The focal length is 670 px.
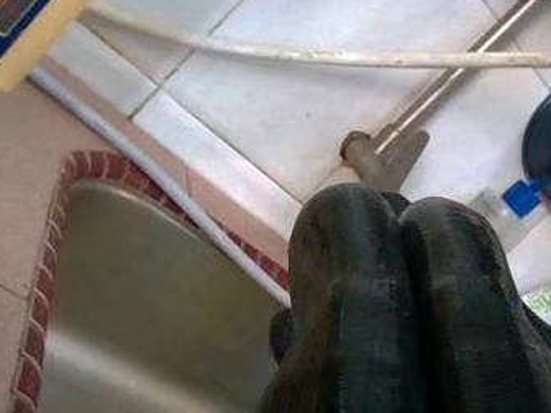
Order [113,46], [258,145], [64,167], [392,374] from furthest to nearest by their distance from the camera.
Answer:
1. [258,145]
2. [113,46]
3. [64,167]
4. [392,374]

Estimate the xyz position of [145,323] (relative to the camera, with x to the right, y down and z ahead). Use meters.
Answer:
(-0.101, 0.092, 0.528)

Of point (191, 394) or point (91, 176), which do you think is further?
point (191, 394)

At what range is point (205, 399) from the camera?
0.58m

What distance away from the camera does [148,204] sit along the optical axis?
0.48m

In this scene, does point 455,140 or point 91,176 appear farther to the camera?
point 455,140

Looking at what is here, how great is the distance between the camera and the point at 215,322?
0.54 meters

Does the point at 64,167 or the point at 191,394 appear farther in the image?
the point at 191,394

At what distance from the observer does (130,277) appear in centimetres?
50.1

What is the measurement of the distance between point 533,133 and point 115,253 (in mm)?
394

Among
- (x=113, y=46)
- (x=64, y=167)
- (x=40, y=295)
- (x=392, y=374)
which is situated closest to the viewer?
(x=392, y=374)

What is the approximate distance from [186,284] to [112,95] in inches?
6.13

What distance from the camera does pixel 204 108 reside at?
1.796 feet

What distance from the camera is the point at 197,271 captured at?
0.52m

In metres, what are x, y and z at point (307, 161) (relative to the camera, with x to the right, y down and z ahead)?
(0.029, -0.040, 0.593)

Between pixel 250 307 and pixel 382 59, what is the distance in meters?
0.23

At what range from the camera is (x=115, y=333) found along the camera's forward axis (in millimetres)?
525

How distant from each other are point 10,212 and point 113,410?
0.817 ft

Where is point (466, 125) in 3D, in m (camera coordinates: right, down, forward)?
(0.180, -0.077, 0.609)

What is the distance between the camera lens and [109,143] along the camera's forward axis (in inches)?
18.66

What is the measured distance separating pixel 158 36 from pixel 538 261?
46.0cm

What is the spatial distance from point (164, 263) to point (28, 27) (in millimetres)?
219

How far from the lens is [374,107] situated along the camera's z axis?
1.902 feet
